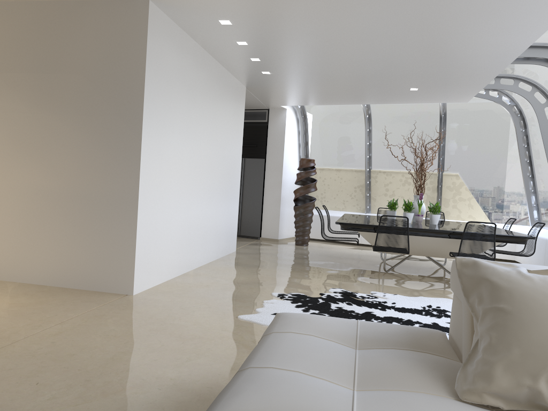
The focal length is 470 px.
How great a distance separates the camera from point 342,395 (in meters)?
1.56

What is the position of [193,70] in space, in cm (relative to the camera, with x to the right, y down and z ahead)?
(-99, -167, 588)

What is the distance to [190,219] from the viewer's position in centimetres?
611

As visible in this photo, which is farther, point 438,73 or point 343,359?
point 438,73

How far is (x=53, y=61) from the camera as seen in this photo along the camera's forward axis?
482 cm

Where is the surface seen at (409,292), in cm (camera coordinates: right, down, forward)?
(164, 105, 575)

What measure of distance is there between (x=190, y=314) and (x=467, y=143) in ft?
25.1

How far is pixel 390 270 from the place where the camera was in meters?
7.37

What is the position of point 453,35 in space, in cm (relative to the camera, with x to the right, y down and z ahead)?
(191, -182, 505)

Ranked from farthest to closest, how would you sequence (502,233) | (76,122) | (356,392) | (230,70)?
(230,70) > (502,233) > (76,122) > (356,392)

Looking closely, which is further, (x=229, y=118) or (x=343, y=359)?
(x=229, y=118)

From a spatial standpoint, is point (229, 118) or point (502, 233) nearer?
point (502, 233)

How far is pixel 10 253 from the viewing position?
496 centimetres

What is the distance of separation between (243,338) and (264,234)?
695 cm

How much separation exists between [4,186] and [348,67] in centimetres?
453

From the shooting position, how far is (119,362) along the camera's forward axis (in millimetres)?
2959

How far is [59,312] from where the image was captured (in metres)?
3.95

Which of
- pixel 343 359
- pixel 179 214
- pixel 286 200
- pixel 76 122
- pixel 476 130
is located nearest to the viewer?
pixel 343 359

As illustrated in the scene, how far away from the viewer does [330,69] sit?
268 inches

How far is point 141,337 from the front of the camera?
11.3 feet

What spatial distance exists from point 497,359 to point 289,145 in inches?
362

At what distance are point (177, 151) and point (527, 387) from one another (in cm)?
464

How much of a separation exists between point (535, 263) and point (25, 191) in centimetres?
788
